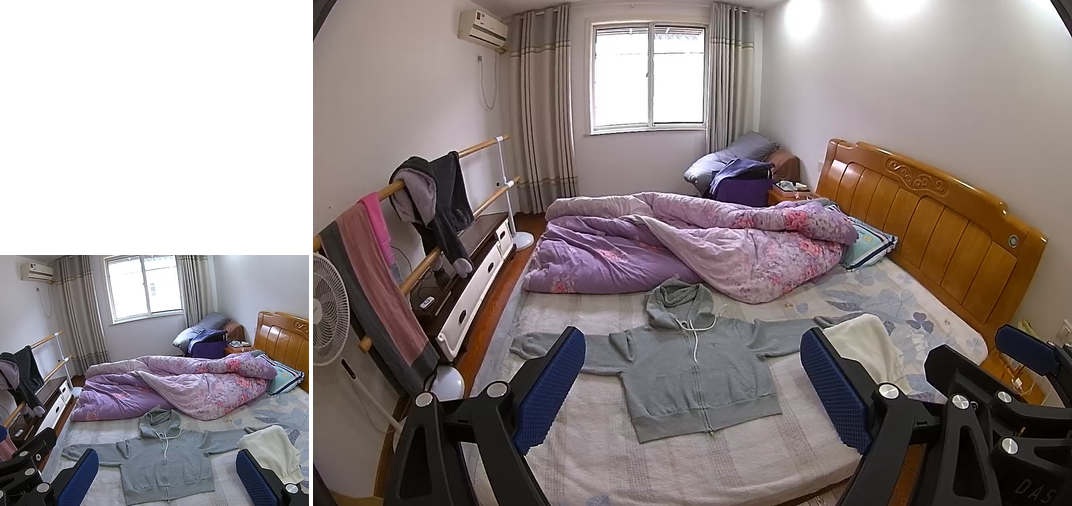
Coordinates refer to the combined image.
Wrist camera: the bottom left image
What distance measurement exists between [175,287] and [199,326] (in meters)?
1.094

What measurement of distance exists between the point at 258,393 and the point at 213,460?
70.4 cm

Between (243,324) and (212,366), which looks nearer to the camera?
(212,366)

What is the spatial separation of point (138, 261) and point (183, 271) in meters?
0.981

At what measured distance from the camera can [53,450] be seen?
3.409 feet

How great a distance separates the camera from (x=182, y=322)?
3592mm

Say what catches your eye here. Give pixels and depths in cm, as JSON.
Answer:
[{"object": "white drawstrings", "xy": [166, 441], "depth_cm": 102.4}, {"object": "cream folded cloth", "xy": [272, 453], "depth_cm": 64.5}]

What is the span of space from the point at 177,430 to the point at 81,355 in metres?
3.120

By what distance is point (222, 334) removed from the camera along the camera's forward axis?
2621 millimetres

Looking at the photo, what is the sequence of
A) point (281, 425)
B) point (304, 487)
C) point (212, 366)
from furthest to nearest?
1. point (212, 366)
2. point (281, 425)
3. point (304, 487)

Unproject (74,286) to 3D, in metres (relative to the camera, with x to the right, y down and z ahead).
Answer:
(-1.612, -1.944, 3.060)

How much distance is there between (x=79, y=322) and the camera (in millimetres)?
3344

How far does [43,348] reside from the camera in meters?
2.740

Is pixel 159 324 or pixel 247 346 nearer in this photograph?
pixel 247 346

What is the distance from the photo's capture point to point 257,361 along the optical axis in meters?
1.244

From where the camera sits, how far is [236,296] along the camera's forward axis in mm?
2638

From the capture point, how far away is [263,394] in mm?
1317

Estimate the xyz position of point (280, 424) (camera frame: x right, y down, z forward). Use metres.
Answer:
(0.838, 0.274, 0.969)
